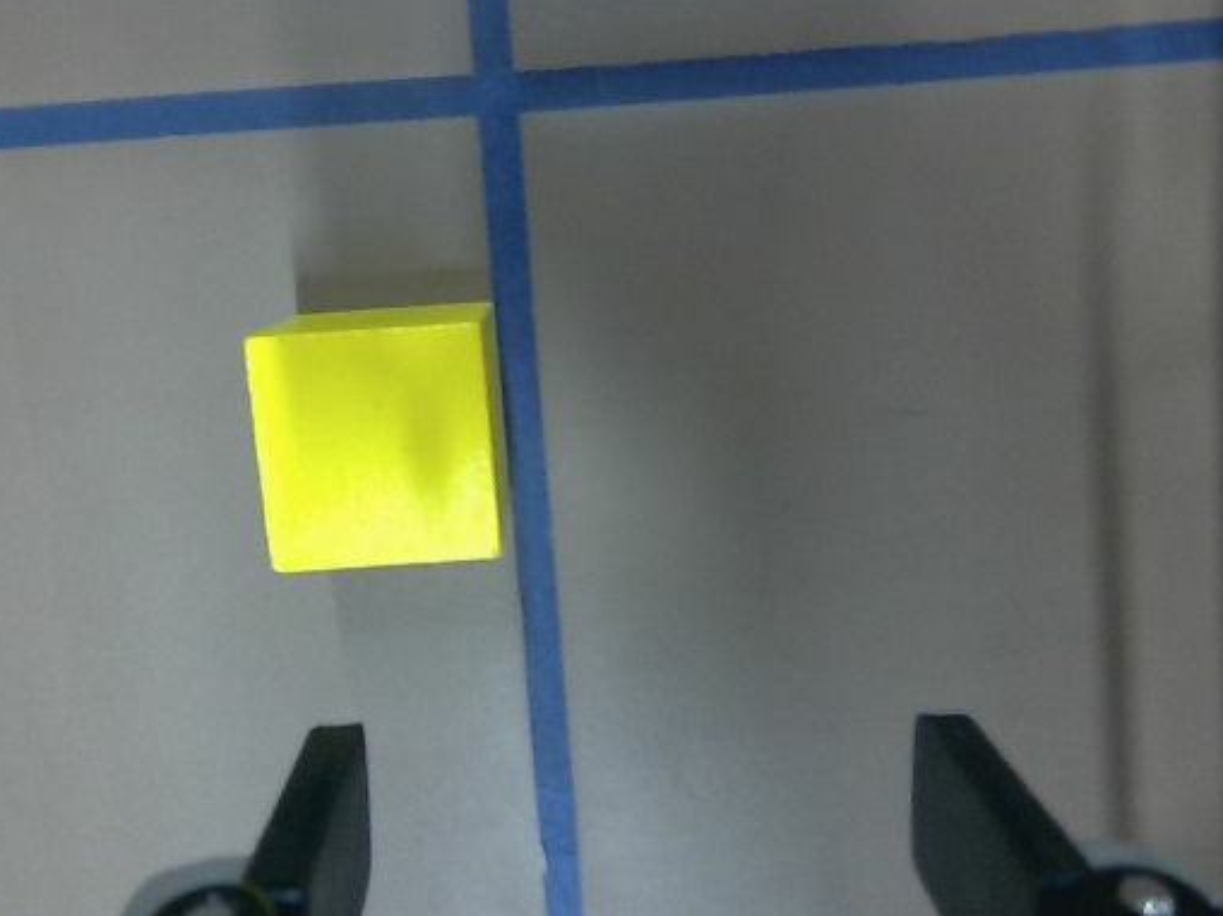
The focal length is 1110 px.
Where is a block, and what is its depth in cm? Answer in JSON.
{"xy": [376, 402], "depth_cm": 23.3}
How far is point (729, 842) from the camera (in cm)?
29.9
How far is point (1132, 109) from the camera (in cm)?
27.2
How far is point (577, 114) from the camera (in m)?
0.273
